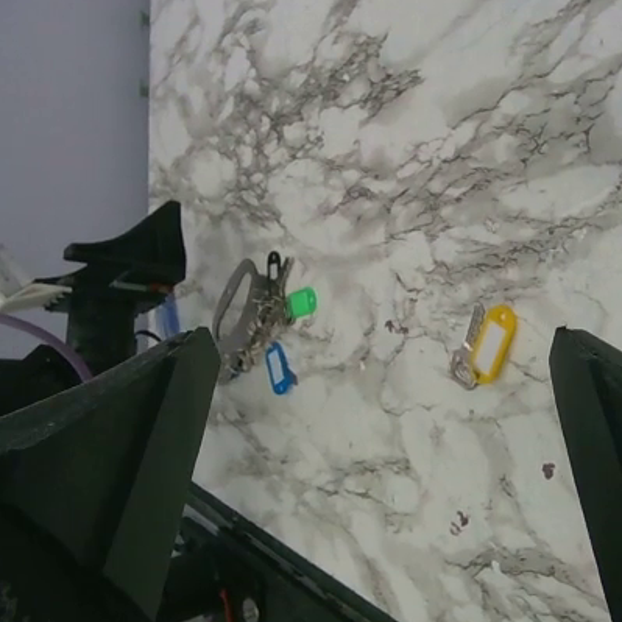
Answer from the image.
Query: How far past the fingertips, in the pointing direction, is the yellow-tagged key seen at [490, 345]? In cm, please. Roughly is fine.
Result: About 11 centimeters, forward only.
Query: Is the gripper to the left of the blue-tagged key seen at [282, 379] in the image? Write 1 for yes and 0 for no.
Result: 0
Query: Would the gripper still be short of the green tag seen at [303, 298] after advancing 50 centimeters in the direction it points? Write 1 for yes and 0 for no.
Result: 0
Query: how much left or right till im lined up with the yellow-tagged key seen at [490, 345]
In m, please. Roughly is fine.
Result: Around 0.06 meters right.
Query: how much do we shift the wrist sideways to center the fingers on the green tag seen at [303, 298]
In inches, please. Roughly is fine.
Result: My estimate is 3 inches left.
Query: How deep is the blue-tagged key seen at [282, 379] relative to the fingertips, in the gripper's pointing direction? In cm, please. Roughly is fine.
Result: Something like 19 centimeters.
